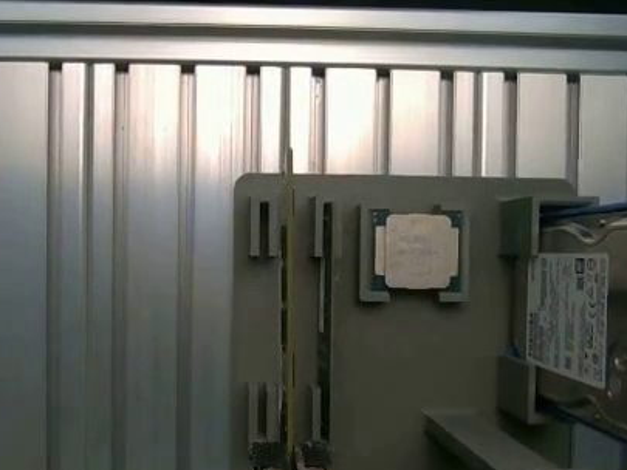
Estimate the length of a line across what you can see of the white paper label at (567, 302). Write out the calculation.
Real span ≈ 6.1 cm
Edge pixels: (566, 375), (568, 253)
Span in the image = √((568 - 566)² + (375 - 253)²) = 122 px
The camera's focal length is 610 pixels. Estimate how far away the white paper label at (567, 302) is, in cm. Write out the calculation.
Depth = focal length · real span / span in the image = 610 · 6.1 / 122 = 30.5 cm
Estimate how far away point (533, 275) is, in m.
0.34
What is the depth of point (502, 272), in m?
0.37
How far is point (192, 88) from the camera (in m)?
0.37
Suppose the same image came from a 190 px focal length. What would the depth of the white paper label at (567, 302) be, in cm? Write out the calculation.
Depth = focal length · real span / span in the image = 190 · 6.1 / 122 = 9.5 cm
